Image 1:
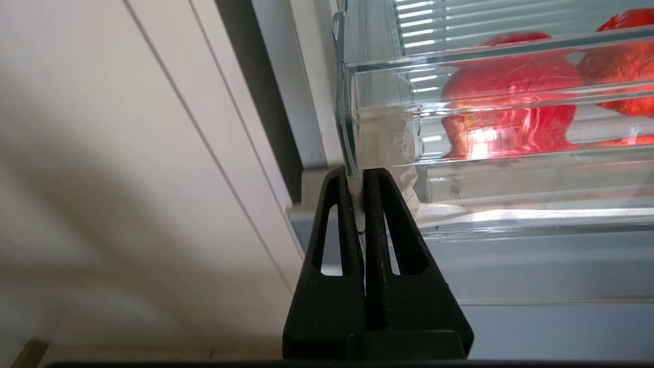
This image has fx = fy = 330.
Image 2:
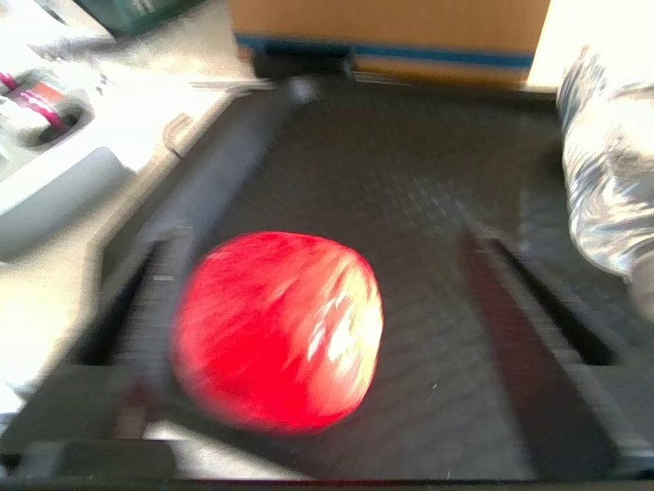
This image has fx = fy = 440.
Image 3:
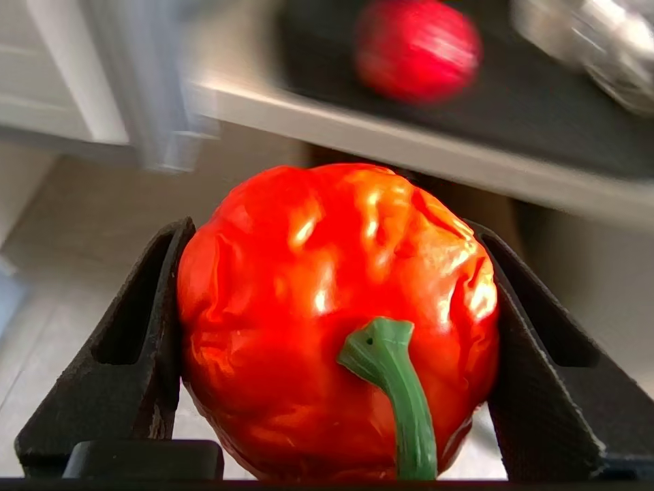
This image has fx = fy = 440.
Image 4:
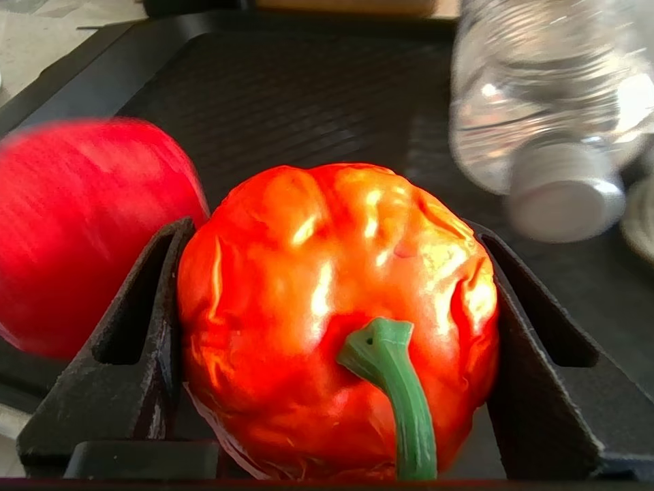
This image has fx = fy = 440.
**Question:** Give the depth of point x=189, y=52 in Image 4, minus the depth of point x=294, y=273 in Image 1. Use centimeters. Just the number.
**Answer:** -26.3

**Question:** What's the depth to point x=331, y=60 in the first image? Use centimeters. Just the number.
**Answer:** 27.4

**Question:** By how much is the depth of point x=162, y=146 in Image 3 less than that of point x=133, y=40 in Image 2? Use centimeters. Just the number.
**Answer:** 15.0

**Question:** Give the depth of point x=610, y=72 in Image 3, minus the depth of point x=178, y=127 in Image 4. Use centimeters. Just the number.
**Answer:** 16.6

